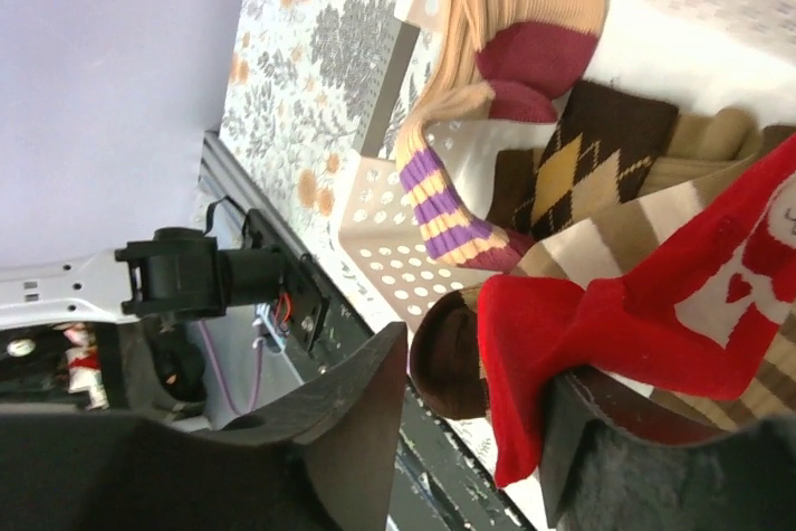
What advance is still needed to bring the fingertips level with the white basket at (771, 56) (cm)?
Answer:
12.3
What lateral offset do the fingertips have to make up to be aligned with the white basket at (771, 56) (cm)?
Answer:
right 13.2
